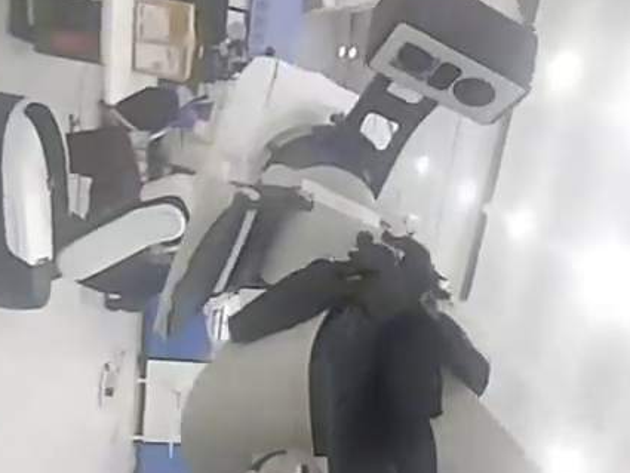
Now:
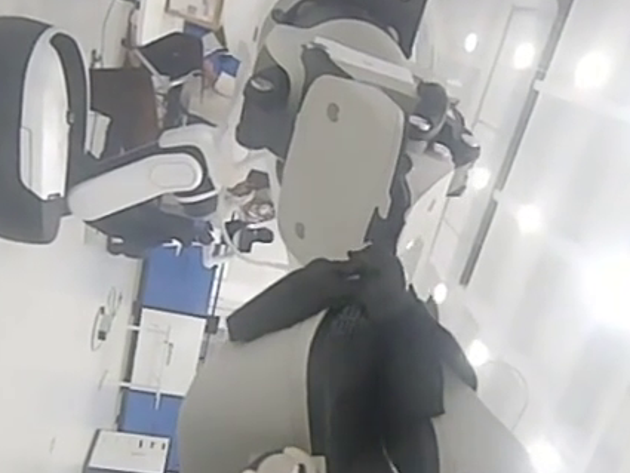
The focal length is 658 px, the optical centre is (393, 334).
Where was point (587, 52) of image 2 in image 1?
[556, 56]
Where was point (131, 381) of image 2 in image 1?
[143, 434]
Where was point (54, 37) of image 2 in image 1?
[27, 108]
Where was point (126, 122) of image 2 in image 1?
[109, 180]
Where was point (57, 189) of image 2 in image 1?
[44, 253]
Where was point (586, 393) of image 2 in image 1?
[596, 394]
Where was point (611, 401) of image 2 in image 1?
[622, 398]
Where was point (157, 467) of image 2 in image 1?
out of view
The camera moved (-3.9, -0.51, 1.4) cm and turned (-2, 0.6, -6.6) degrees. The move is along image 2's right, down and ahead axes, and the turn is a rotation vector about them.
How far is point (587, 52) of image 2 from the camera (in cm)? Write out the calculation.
In image 1: (556, 56)
Lens distortion: small
With the camera's turn undone = (556, 56) rotated by (2, -0.6, 6.6) degrees = (584, 50)
Parallax in x = 584 − 587 = -3 px, too small to triangulate
Depth by eye ≈ 584.3 cm
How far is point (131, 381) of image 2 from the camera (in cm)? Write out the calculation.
In image 1: (143, 434)
Lens distortion: small
With the camera's turn undone = (143, 434) rotated by (2, -0.6, 6.6) degrees = (128, 381)
Parallax in x = 128 − 131 = -3 px, too small to triangulate
Depth by eye ≈ 632.3 cm
